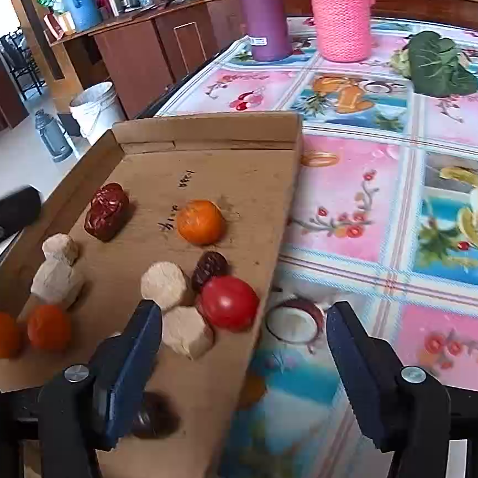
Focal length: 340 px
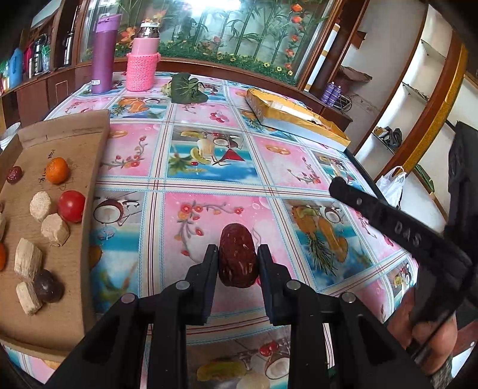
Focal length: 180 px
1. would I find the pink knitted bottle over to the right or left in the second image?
Left.
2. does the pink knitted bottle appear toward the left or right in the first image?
Right.
